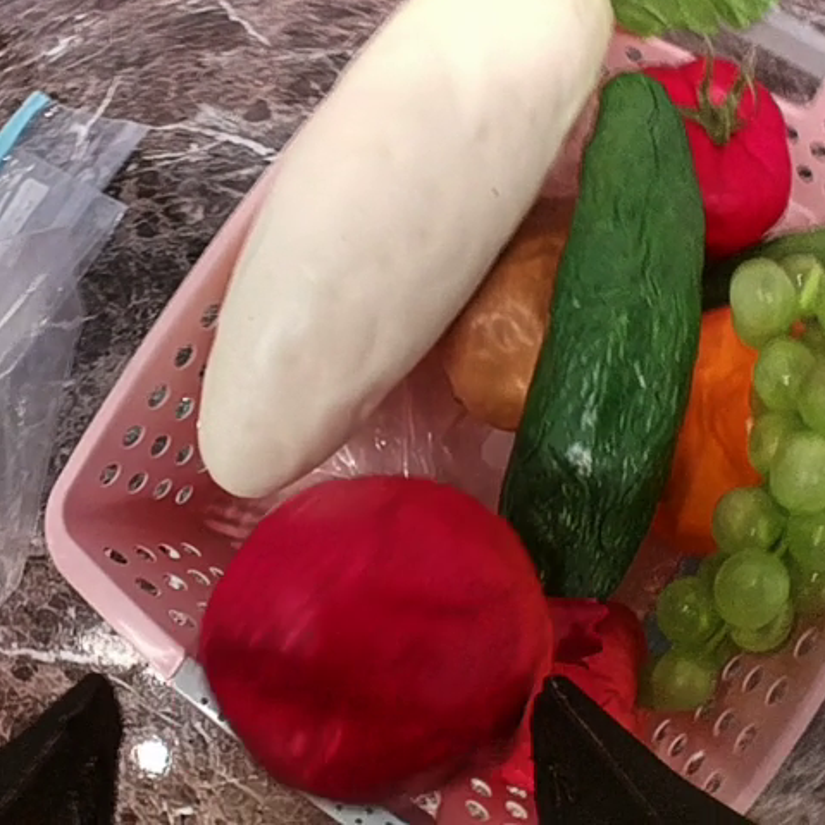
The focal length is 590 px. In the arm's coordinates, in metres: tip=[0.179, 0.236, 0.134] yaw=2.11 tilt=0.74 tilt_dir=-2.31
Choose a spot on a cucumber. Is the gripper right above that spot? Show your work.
Cucumber: pixel (588, 471)
Spot straight below the gripper: (331, 708)
Error right in the picture ≈ 0.053 m
Error up in the picture ≈ 0.045 m
Picture right, in the arm's axes = (cos(yaw), sin(yaw)) = (cos(2.11), sin(2.11)) = (-0.513, 0.858)
Picture up, in the arm's axes = (-sin(yaw), cos(yaw)) = (-0.858, -0.513)
Move = error right · picture right + error up · picture up = 0.053 · (-0.513, 0.858) + 0.045 · (-0.858, -0.513) = (-0.066, 0.022) m
Target = tip + move = (0.179, 0.236) + (-0.066, 0.022) = (0.113, 0.258) m
Distance to move = √((-0.066)² + 0.022²) = 0.070 m
Lined up (within 0.02 m)? 0.070 ≥ 0.02, so no
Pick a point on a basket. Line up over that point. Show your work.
Basket: pixel (143, 533)
Spot straight below the gripper: (331, 708)
Error right in the picture ≈ -0.079 m
Error up in the picture ≈ 0.036 m
Picture right, in the arm's axes = (cos(yaw), sin(yaw)) = (cos(2.11), sin(2.11)) = (-0.513, 0.858)
Picture up, in the arm's axes = (-sin(yaw), cos(yaw)) = (-0.858, -0.513)
Move = error right · picture right + error up · picture up = -0.079 · (-0.513, 0.858) + 0.036 · (-0.858, -0.513) = (0.010, -0.086) m
Target = tip + move = (0.179, 0.236) + (0.010, -0.086) = (0.189, 0.150) m
Distance to move = √(0.010² + (-0.086)²) = 0.087 m
Already lined up (within 0.02 m)? 0.087 ≥ 0.02, so no
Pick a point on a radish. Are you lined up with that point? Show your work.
Radish: pixel (403, 186)
Spot straight below the gripper: (331, 708)
Error right in the picture ≈ 0.015 m
Error up in the picture ≈ 0.113 m
Picture right, in the arm's axes = (cos(yaw), sin(yaw)) = (cos(2.11), sin(2.11)) = (-0.513, 0.858)
Picture up, in the arm's axes = (-sin(yaw), cos(yaw)) = (-0.858, -0.513)
Move = error right · picture right + error up · picture up = 0.015 · (-0.513, 0.858) + 0.113 · (-0.858, -0.513) = (-0.105, -0.045) m
Target = tip + move = (0.179, 0.236) + (-0.105, -0.045) = (0.074, 0.191) m
Distance to move = √((-0.105)² + (-0.045)²) = 0.114 m
Lined up (within 0.02 m)? 0.114 ≥ 0.02, so no
